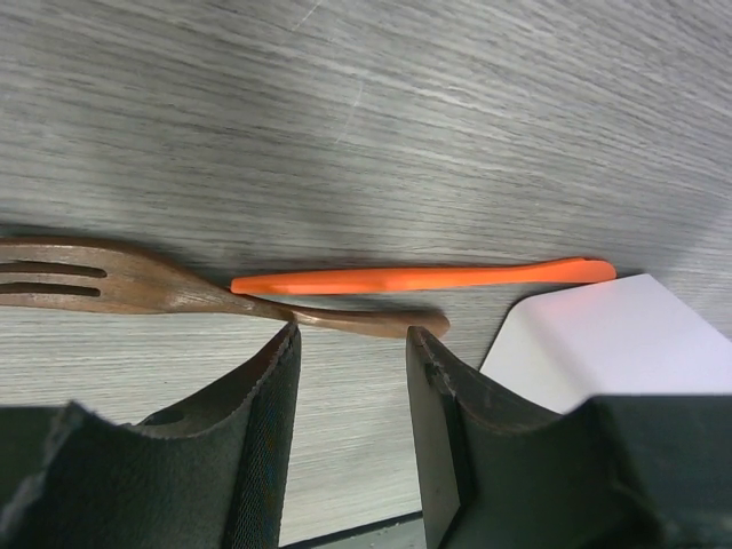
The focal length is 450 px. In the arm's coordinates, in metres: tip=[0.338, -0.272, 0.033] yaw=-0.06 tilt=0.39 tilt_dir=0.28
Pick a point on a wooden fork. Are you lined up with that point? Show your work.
Wooden fork: at (114, 286)
Spot straight below the gripper: (338, 294)
Offset right in the picture: about -0.066 m
Offset up in the picture: about 0.027 m
Picture right, in the arm's axes = (cos(yaw), sin(yaw)) = (cos(-0.06), sin(-0.06)) = (0.998, -0.060)
Picture up, in the arm's axes = (-sin(yaw), cos(yaw)) = (0.060, 0.998)
Move = offset right * picture right + offset up * picture up = -0.066 * (0.998, -0.060) + 0.027 * (0.060, 0.998) = (-0.064, 0.031) m
Target = tip + move = (0.338, -0.272) + (-0.064, 0.031) = (0.274, -0.241) m
Length of the move = sqrt((-0.064)^2 + 0.031^2) = 0.071 m
Lined up (within 0.02 m)? 0.071 >= 0.02, so no
